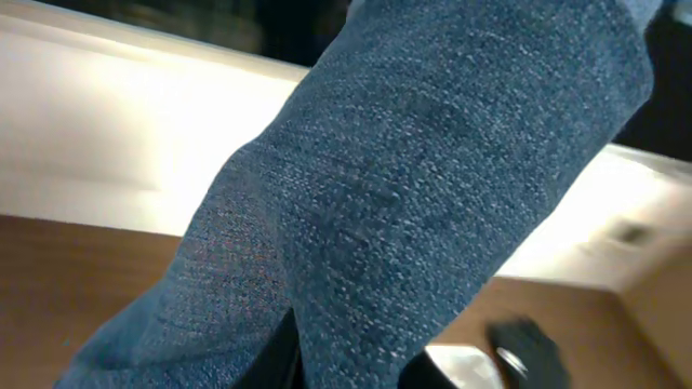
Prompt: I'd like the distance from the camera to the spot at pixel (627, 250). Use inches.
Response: 36 inches

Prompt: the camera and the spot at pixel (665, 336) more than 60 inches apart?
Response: no

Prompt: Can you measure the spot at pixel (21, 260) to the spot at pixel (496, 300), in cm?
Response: 96 centimetres

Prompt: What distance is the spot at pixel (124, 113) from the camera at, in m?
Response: 0.53 metres

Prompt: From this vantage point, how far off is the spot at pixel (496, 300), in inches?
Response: 33 inches

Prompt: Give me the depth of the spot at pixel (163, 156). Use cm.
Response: 59 centimetres

